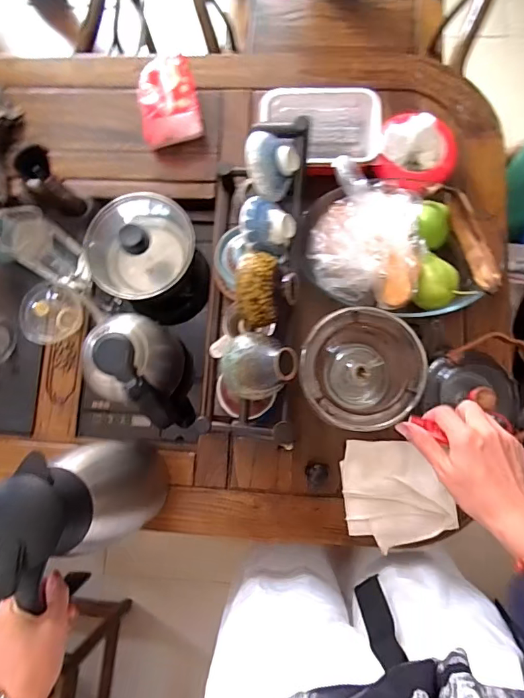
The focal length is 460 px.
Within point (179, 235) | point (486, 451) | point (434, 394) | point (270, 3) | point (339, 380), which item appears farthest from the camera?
point (270, 3)

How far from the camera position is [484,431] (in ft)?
1.44

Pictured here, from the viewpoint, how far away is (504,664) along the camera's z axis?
454mm

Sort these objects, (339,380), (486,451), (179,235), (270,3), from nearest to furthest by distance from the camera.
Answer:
1. (486,451)
2. (339,380)
3. (179,235)
4. (270,3)

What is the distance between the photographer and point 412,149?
0.71 meters

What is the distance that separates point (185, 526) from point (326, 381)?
0.988 feet

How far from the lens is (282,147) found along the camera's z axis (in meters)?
0.55

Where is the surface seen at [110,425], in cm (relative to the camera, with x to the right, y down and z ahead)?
(-24.8, 12.6, 75.8)

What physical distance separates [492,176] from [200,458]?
0.65 meters

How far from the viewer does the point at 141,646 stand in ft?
4.62

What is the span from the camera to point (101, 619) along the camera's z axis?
122.4cm

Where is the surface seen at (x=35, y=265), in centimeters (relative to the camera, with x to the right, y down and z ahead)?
(-35.2, -13.0, 72.2)

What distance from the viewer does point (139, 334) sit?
641mm

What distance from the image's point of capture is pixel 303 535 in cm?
68.3

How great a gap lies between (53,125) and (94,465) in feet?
1.98

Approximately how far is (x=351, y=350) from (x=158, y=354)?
28.0 cm

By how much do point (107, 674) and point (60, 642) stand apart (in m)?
1.03

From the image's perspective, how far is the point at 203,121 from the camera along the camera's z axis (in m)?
0.80

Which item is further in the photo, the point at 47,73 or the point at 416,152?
the point at 47,73

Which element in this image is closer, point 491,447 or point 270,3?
point 491,447

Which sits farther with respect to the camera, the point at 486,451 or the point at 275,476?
the point at 275,476

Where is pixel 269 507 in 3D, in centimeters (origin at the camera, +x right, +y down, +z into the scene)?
(1.1, 23.3, 68.2)

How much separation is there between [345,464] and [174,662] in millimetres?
1182
